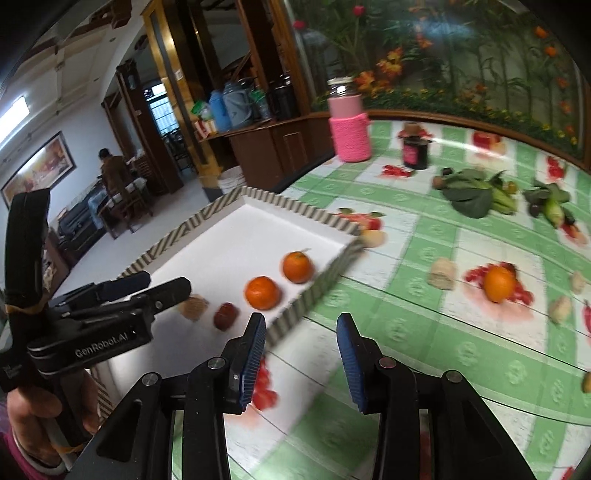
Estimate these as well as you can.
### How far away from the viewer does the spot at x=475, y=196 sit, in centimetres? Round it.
25 cm.

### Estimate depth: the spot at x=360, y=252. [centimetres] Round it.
25 cm.

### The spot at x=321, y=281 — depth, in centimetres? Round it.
20 cm.

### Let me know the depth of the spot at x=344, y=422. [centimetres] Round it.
13 cm.

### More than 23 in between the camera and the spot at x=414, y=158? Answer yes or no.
No.

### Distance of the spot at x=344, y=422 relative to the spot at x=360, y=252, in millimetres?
178 mm.

